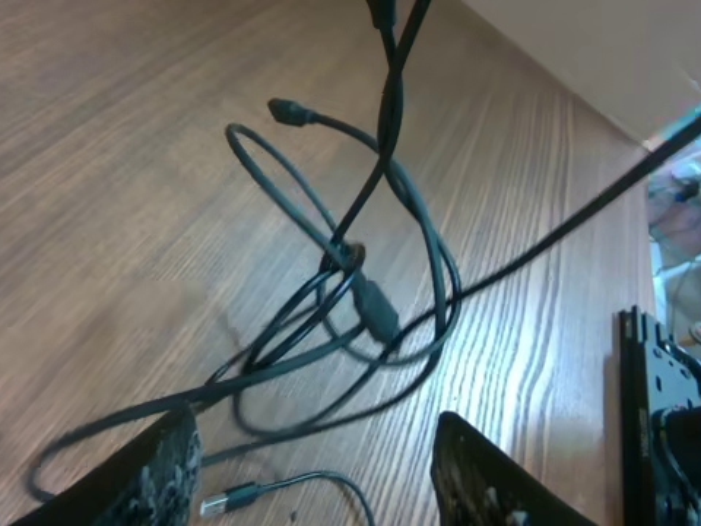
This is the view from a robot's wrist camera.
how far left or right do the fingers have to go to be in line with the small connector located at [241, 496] 4.3cm to the left
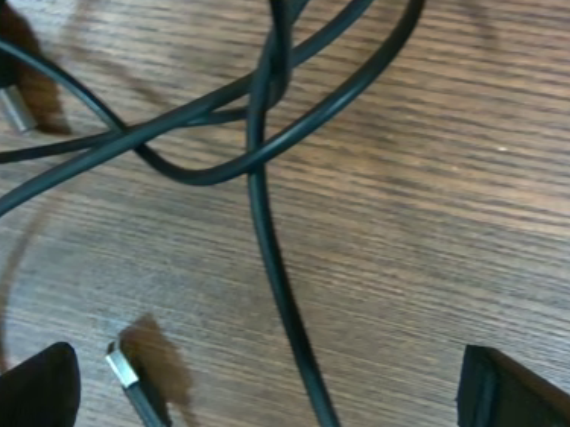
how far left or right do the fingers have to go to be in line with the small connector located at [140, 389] 4.2cm to the left
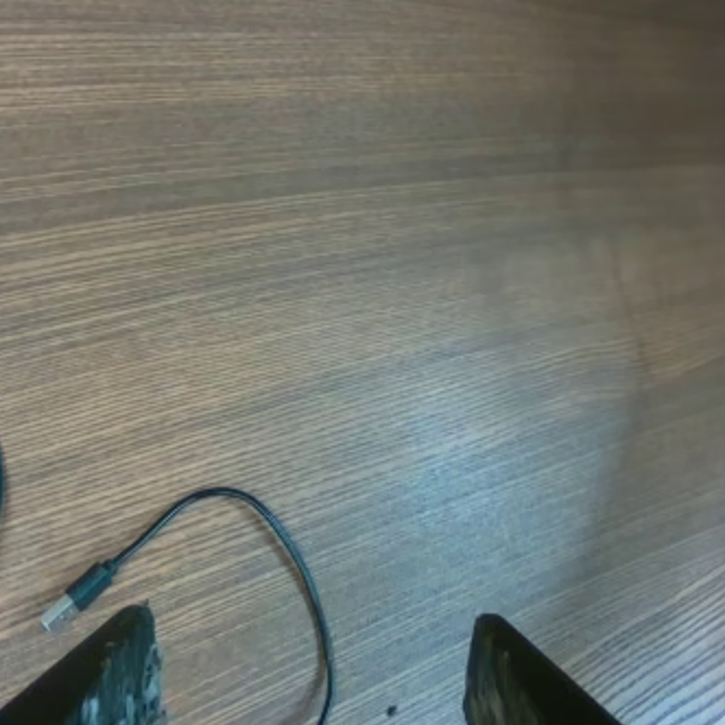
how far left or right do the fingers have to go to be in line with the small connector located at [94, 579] 8.6cm to the left
